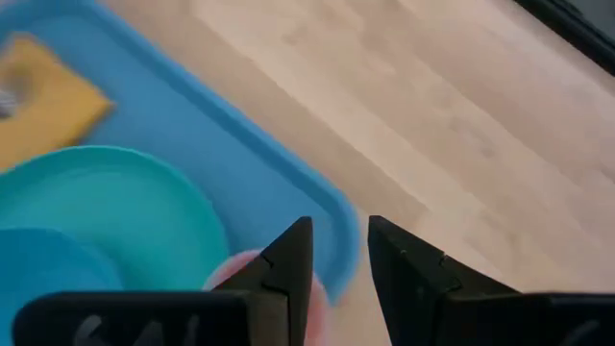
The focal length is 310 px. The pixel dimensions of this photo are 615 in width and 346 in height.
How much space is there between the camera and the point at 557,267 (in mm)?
349

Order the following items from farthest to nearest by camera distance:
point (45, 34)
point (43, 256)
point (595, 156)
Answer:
point (595, 156) > point (45, 34) > point (43, 256)

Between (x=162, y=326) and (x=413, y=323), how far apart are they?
55 mm

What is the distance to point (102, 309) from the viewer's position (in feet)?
0.115

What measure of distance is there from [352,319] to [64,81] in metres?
0.380

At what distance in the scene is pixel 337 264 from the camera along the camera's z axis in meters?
0.309

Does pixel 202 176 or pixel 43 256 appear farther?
pixel 202 176

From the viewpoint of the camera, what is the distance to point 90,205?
297 millimetres

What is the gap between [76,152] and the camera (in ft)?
0.936

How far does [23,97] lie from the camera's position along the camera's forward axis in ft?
1.013

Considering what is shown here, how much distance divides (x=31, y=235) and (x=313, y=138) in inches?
10.10

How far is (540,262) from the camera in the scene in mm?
348

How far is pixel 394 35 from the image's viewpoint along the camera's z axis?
0.393 metres

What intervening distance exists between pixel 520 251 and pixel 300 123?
28.8 cm

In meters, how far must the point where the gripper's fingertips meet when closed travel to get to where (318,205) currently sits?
0.217

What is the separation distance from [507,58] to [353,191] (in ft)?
0.921

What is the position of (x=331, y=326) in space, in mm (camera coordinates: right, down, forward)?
(22, 151, 309)

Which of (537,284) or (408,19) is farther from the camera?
(408,19)

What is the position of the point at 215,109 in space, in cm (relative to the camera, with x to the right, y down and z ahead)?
(-9.7, -6.9, 32.4)

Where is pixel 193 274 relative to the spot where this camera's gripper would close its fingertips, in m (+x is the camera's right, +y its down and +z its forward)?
(-0.117, 0.074, 0.178)

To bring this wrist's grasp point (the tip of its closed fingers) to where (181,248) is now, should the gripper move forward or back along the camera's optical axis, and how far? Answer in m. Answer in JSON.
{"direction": "forward", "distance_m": 0.185}

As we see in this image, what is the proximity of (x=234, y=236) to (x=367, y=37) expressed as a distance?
0.940 feet

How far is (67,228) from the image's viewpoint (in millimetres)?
294

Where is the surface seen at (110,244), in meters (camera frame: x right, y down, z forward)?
(-0.190, 0.067, 0.295)

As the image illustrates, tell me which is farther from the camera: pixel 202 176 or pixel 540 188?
pixel 540 188

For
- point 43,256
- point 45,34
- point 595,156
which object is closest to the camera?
point 43,256

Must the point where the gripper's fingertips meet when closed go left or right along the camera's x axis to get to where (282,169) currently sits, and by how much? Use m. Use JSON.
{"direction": "left", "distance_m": 0.038}
